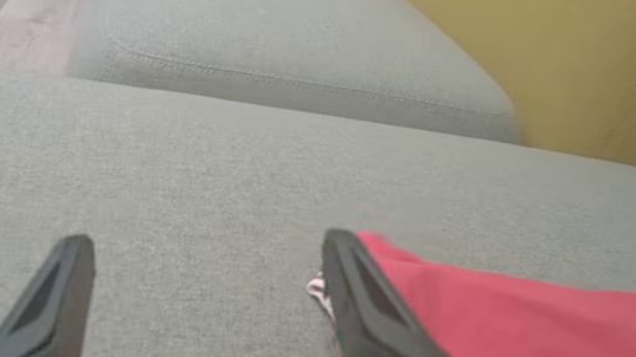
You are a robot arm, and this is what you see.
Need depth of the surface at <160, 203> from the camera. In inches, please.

12.2 in.

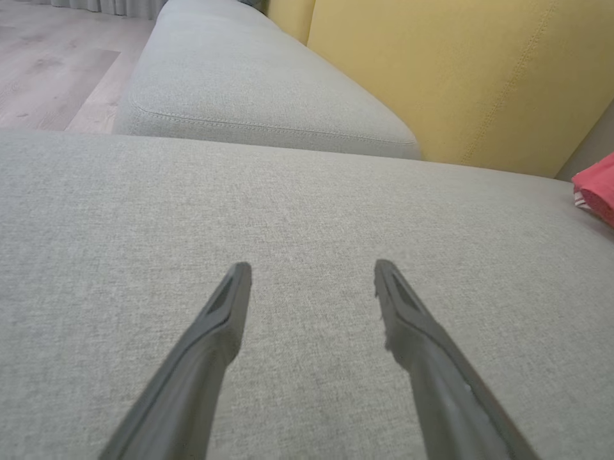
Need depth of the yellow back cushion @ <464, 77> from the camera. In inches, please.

23.5 in.

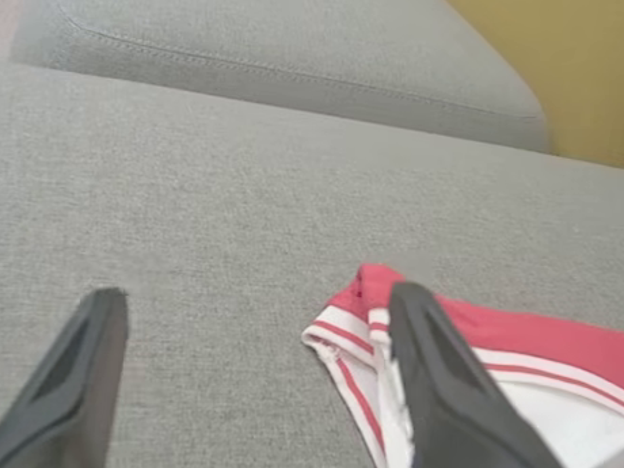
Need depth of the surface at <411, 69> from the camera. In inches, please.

27.0 in.

